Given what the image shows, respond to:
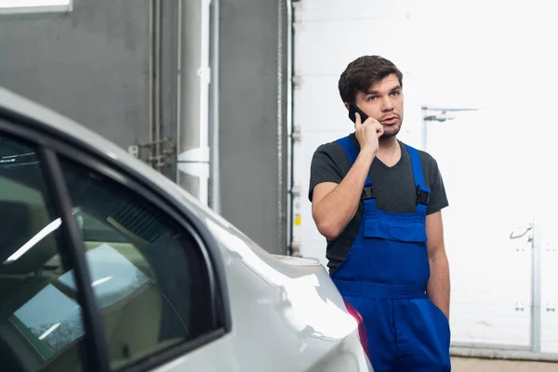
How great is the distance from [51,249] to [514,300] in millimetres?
4774

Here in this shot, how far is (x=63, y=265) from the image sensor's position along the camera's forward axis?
883mm

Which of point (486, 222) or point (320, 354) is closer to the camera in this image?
point (320, 354)

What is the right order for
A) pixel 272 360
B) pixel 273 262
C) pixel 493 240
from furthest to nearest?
1. pixel 493 240
2. pixel 273 262
3. pixel 272 360

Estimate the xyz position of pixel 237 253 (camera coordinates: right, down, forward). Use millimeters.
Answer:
(-80, 130, 1146)

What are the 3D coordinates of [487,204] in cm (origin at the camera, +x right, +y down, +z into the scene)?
(177, 15, 504)

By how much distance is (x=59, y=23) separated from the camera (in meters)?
5.70

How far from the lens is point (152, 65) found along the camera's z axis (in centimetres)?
557

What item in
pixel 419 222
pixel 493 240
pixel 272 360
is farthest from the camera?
pixel 493 240

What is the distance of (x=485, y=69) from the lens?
5.06m

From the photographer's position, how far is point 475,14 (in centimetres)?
506

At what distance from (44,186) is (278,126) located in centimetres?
447

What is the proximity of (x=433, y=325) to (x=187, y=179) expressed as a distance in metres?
3.31

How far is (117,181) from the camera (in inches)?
38.0

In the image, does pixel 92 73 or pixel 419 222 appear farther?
pixel 92 73

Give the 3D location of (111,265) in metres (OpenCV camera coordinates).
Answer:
(-0.27, 0.13, 0.95)

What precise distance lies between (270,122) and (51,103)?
83.5 inches

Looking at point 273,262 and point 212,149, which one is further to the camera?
point 212,149

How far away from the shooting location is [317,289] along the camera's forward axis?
53.6 inches

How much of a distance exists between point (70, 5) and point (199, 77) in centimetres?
170

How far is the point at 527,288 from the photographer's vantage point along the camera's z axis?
497 centimetres

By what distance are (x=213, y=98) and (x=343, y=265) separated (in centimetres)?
361

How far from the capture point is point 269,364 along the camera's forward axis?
42.1 inches
